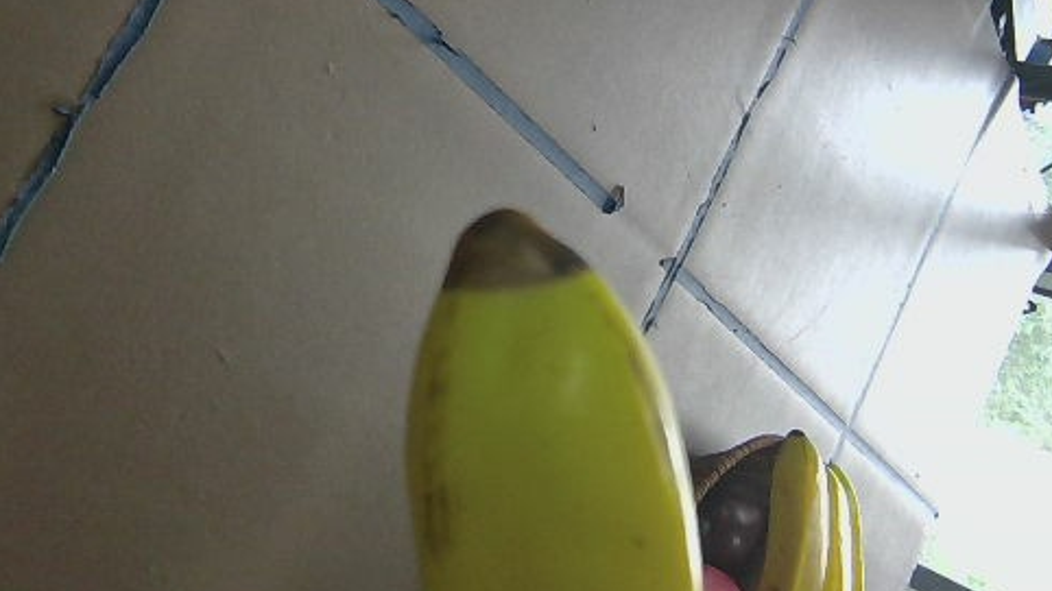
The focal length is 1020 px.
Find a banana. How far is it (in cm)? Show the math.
Pixel: (551, 489)
Edges: (410, 477), (681, 451)
Size in pixels = sqrt((681 - 410)^2 + (477 - 451)^2) = 272 px
Real size: about 3.0 cm
Distance = focal length * real size / size in pixels = 1020 * 3.0 / 272 = 11.2 cm
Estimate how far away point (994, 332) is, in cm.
121.7
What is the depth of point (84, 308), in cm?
36.7
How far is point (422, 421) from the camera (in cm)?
11.4
